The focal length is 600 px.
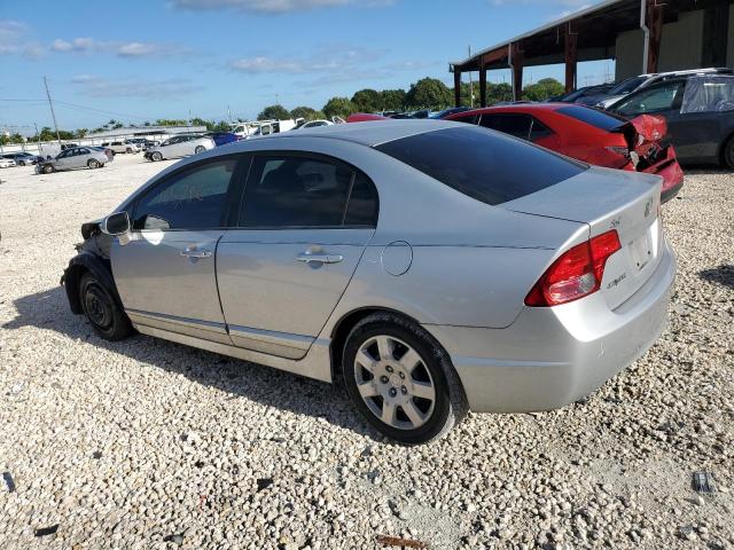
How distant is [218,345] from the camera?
384cm

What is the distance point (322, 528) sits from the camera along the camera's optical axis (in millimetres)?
2549

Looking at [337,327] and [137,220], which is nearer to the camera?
[337,327]

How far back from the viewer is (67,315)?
19.1 feet

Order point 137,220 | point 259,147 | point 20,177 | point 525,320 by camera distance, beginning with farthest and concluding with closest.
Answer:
point 20,177 → point 137,220 → point 259,147 → point 525,320

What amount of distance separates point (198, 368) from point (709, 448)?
317cm

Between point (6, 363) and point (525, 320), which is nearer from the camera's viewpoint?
point (525, 320)

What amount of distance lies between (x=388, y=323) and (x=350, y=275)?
11.8 inches

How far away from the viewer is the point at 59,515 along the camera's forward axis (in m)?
2.82

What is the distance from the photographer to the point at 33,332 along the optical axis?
17.6ft

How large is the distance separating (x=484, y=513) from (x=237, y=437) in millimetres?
1462

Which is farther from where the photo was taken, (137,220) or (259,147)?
(137,220)

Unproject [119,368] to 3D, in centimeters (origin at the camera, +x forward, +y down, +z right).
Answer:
(441, 69, -182)

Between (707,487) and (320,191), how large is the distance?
227cm

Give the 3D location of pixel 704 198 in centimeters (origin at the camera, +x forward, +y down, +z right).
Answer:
(805, -103, 455)

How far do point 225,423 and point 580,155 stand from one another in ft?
17.1

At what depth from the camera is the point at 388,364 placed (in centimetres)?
295

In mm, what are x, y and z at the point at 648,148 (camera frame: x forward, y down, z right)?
(6633, -1407, 3127)

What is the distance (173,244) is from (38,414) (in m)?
1.40

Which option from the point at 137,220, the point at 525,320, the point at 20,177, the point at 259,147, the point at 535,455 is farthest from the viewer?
the point at 20,177

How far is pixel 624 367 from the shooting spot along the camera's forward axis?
8.96ft

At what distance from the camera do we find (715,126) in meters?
9.55

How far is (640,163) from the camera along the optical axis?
652 centimetres
